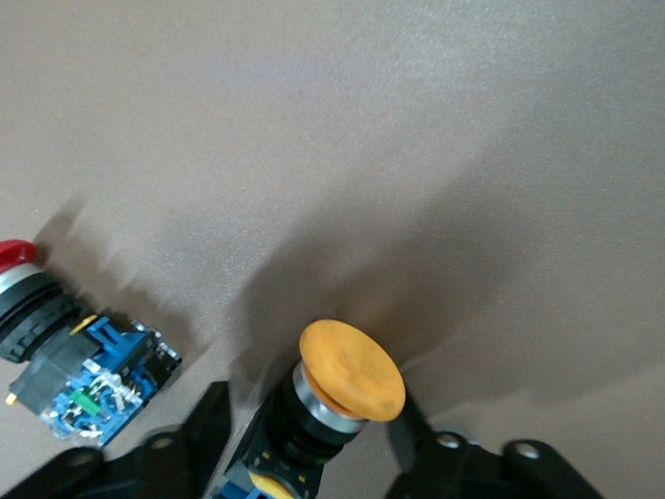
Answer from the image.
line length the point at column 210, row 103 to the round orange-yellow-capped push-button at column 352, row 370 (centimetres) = 10
